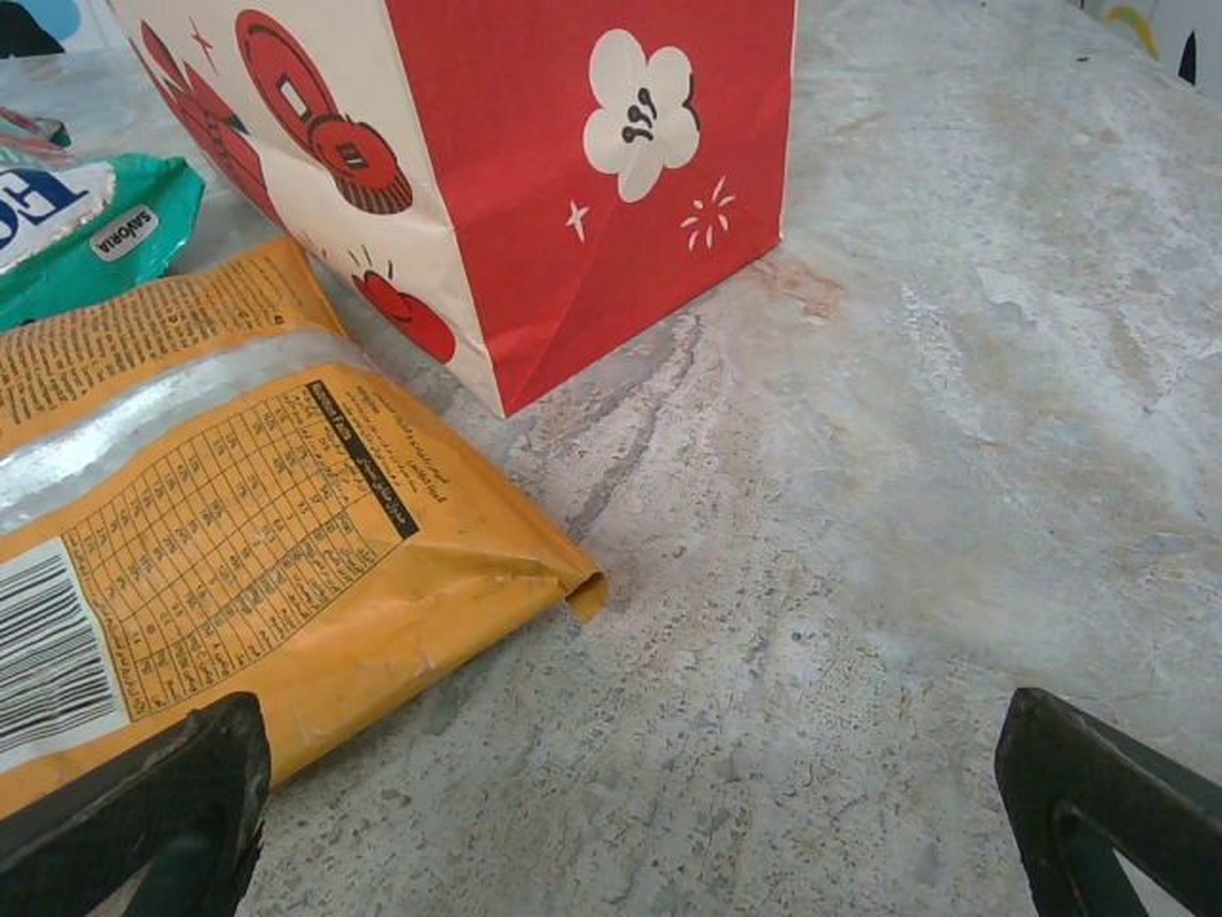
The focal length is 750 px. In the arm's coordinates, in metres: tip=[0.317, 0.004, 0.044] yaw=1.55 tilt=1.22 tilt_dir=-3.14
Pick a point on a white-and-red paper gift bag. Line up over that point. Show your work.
White-and-red paper gift bag: pixel (573, 172)
Spot straight below the gripper: (651, 829)
Gap right in the image ≈ -0.011 m
Gap up in the image ≈ 0.118 m
Image right, in the arm's axes = (cos(yaw), sin(yaw)) = (cos(1.55), sin(1.55)) = (0.021, 1.000)
Image up, in the arm's axes = (-sin(yaw), cos(yaw)) = (-1.000, 0.021)
Move = gap right · image right + gap up · image up = -0.011 · (0.021, 1.000) + 0.118 · (-1.000, 0.021) = (-0.118, -0.009) m
Target = tip + move = (0.317, 0.004) + (-0.118, -0.009) = (0.199, -0.005) m
Length of the move = √((-0.118)² + (-0.009)²) = 0.118 m
Lined up before the move (within 0.02 m)? 0.118 ≥ 0.02, so no
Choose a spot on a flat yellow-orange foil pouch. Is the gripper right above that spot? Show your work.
Flat yellow-orange foil pouch: pixel (249, 554)
Spot straight below the gripper: (651, 829)
Gap right in the image ≈ -0.069 m
Gap up in the image ≈ 0.038 m
Image right, in the arm's axes = (cos(yaw), sin(yaw)) = (cos(1.55), sin(1.55)) = (0.021, 1.000)
Image up, in the arm's axes = (-sin(yaw), cos(yaw)) = (-1.000, 0.021)
Move = gap right · image right + gap up · image up = -0.069 · (0.021, 1.000) + 0.038 · (-1.000, 0.021) = (-0.039, -0.068) m
Target = tip + move = (0.317, 0.004) + (-0.039, -0.068) = (0.278, -0.064) m
Length of the move = √((-0.039)² + (-0.068)²) = 0.078 m
Lined up (within 0.02 m)? 0.078 ≥ 0.02, so no
